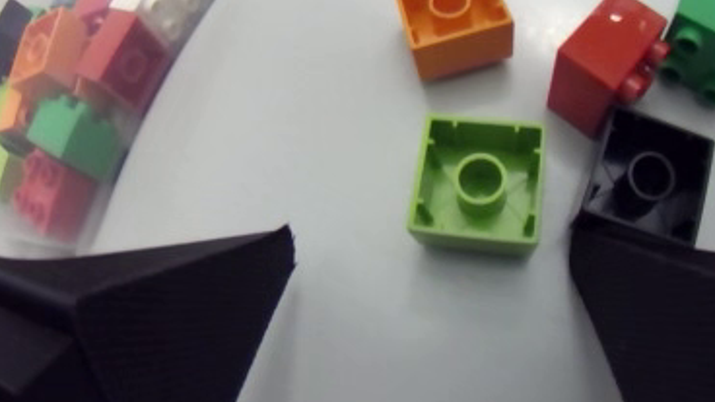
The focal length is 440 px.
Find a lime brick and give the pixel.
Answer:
(476, 183)

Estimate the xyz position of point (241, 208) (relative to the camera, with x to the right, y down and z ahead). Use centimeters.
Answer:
(-3.9, 0.3, 14.7)

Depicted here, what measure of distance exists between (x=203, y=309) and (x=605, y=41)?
112mm

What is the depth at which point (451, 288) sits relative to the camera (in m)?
0.121

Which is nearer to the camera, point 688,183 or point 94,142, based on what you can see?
point 688,183

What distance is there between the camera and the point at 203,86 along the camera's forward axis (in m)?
0.169

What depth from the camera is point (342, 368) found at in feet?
0.404

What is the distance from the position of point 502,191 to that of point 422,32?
0.203 feet

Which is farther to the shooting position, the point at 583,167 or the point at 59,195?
the point at 59,195

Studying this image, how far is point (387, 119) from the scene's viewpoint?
14.1cm

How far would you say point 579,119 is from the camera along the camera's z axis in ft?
0.379

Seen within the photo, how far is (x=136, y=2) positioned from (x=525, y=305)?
0.173 m

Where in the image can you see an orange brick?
(453, 16)

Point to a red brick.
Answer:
[609,57]

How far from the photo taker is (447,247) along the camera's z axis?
0.121 m

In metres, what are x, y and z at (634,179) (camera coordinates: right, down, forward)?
(0.073, -0.003, 0.100)

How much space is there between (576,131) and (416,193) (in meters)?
0.058

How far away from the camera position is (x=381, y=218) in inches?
5.21

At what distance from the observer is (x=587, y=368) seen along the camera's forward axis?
0.103 metres

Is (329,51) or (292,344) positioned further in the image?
(329,51)

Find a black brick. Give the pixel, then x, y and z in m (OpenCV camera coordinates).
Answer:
(651,175), at (0.076, -0.004, 0.097)
